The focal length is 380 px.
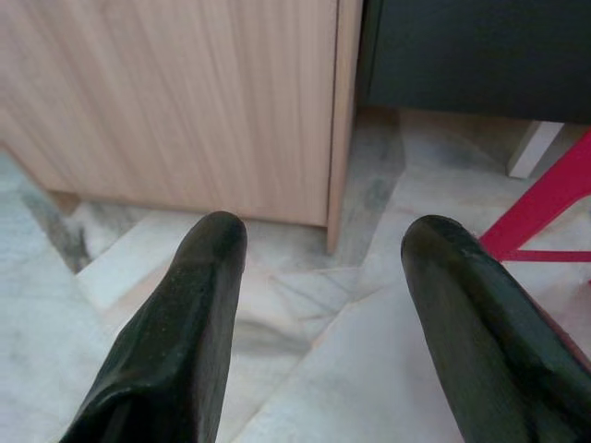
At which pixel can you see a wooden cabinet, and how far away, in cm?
(231, 102), 47.1 cm

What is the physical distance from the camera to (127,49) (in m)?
0.435

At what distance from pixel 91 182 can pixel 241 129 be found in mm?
350

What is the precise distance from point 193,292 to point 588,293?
32.50 inches

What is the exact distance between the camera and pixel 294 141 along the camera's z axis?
504mm

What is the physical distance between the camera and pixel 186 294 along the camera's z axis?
0.065 m

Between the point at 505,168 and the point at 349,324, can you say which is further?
the point at 505,168

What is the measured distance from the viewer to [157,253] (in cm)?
74.1

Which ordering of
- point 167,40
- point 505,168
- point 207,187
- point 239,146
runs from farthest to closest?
point 505,168 → point 207,187 → point 239,146 → point 167,40

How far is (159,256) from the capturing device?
73.6cm

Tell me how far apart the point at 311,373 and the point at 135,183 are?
43.9 centimetres

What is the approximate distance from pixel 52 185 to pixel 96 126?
0.249 metres

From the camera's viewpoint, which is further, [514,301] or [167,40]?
[167,40]

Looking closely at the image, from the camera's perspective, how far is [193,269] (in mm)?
71

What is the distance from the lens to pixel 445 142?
904 mm

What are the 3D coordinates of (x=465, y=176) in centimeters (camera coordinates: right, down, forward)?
(38.4, -9.0, 84.5)

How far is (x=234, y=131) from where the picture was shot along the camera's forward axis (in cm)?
51.0

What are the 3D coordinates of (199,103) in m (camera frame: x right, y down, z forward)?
(-0.126, -0.145, 0.482)
